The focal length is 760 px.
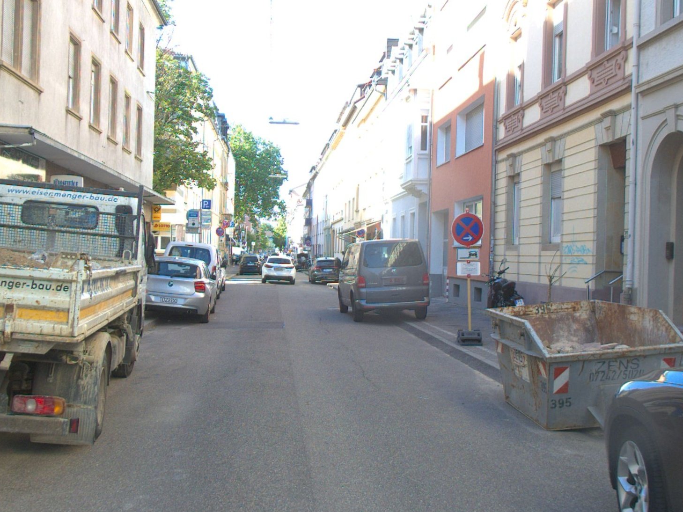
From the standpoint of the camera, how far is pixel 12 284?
15.1 feet

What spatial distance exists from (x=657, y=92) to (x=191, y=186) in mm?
36422

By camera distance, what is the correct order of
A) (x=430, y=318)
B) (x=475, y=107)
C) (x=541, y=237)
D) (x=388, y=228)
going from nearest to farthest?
1. (x=541, y=237)
2. (x=430, y=318)
3. (x=475, y=107)
4. (x=388, y=228)

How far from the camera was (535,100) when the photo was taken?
1793cm

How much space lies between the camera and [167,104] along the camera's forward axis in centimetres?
4216

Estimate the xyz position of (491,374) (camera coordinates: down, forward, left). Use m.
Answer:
(1.61, 10.92, -2.14)

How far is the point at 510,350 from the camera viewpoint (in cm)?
869

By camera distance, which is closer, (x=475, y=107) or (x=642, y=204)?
(x=642, y=204)

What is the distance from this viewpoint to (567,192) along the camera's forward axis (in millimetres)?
16016

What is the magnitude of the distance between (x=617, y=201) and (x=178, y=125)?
1449 inches

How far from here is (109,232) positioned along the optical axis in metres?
8.96

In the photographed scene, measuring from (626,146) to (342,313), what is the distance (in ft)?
31.4

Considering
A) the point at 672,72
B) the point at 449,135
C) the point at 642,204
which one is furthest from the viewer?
the point at 449,135

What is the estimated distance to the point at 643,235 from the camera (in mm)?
12725

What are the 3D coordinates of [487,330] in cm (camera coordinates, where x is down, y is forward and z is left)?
(150, 1610, -307)

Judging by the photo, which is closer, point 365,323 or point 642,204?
point 642,204

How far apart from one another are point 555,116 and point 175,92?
1187 inches

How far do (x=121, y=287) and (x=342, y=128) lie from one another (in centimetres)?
5872

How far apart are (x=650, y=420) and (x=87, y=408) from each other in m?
4.00

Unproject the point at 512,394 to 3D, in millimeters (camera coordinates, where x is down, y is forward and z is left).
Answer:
(1520, 8828, -1969)

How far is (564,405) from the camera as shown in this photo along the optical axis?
23.6ft

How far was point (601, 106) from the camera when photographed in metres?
14.4
